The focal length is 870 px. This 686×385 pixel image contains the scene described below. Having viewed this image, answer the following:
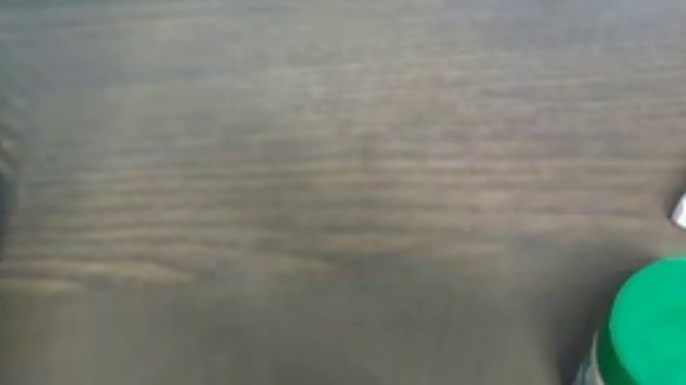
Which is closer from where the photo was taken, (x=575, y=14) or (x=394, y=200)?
(x=394, y=200)

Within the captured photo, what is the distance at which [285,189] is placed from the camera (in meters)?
0.47

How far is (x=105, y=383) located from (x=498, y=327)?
0.19m

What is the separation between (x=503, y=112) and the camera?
495 mm

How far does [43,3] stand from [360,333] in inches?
12.65

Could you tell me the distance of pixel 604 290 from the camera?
43.1 cm

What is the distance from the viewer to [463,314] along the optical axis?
1.397 ft

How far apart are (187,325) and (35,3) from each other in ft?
0.89

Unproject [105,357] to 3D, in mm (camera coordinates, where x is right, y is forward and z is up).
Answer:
(-120, 419, -83)

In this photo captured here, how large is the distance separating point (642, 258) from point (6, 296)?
1.062ft

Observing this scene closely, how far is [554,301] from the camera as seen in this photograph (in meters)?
0.43

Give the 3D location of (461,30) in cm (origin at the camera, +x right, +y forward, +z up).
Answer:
(6.6, 53.0, 9.4)

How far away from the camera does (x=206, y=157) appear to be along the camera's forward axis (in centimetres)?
48.8

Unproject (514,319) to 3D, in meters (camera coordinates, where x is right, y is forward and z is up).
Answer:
(0.080, 0.423, -0.062)

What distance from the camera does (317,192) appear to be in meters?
0.47

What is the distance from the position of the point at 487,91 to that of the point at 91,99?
0.762 feet

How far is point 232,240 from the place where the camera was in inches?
17.94

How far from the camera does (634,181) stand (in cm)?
46.5

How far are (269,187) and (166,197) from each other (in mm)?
58
